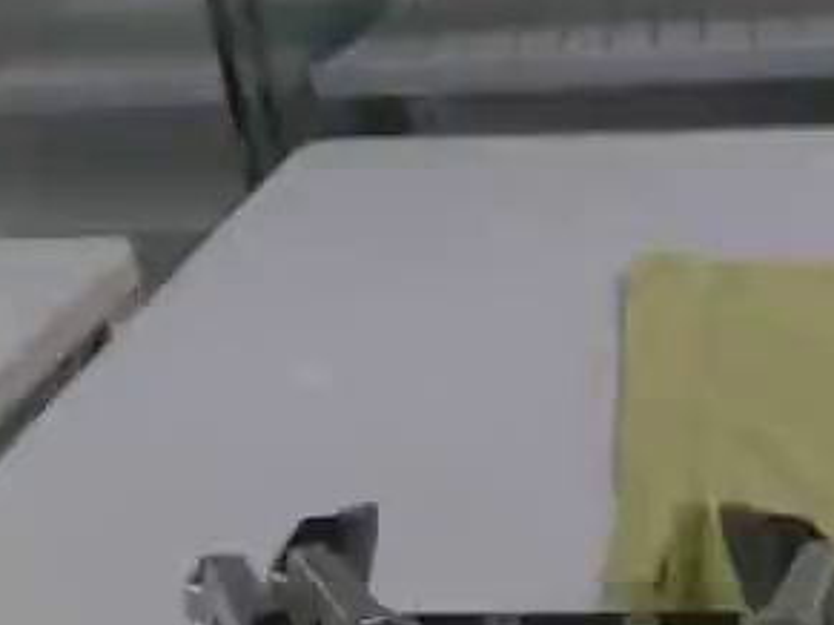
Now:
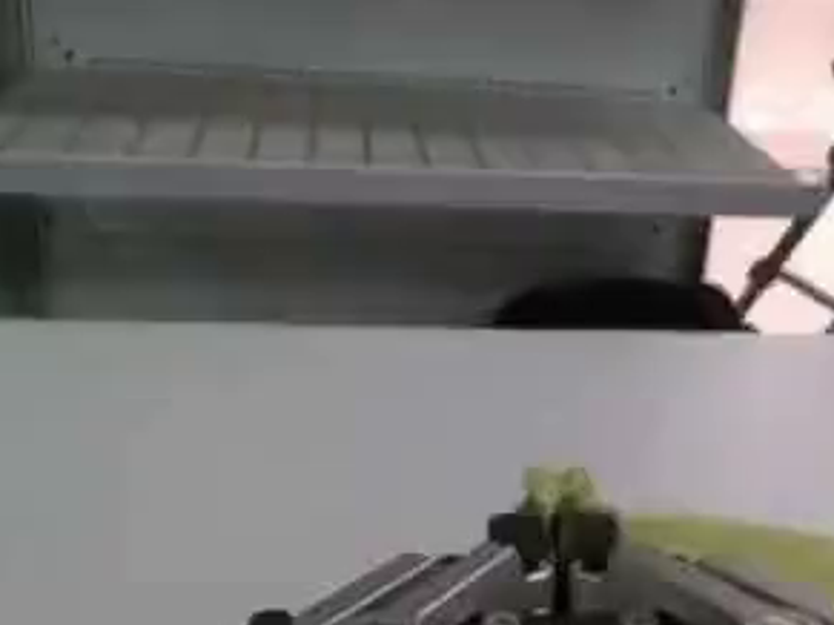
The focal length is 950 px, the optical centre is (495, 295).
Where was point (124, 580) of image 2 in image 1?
[480, 246]
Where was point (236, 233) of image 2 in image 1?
[554, 128]
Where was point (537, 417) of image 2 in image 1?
[749, 175]
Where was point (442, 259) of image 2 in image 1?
hidden
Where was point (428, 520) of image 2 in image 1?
[662, 223]
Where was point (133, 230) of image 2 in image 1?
[472, 131]
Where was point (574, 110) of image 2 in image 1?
out of view
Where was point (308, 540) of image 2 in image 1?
[585, 231]
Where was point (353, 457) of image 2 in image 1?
[618, 196]
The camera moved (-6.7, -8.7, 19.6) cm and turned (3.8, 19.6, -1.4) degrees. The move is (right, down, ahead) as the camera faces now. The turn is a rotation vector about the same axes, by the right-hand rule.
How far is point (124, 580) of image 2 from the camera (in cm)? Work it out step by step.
In image 1: (480, 246)
Lens distortion: small
With the camera's turn undone = (480, 246) rotated by (-3.8, -19.6, 1.4) degrees = (140, 304)
Disparity in y = 304 − 580 = -276 px
Pixels from centre = 304 − 295 = 9 px
Depth = (focal length × move down − pixels from centre × move ahead) / disparity = (950 × (-8.7) − 9 × 19.6) / (-276) = (-8265 − 176.4) / (-276) = -8441.4 / (-276) = 30.6 cm
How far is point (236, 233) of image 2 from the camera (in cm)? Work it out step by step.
In image 1: (554, 128)
Lens distortion: small
With the camera's turn undone = (554, 128) rotated by (-3.8, -19.6, 1.4) degrees = (226, 185)
Disparity in y = 185 − 233 = -48 px
Pixels from centre = 185 − 295 = -110 px
Depth = (focal length × move down − pixels from centre × move ahead) / disparity = (950 × (-8.7) − (-110) × 19.6) / (-48) = (-8265 − (-2156)) / (-48) = -6109 / (-48) = 127.3 cm
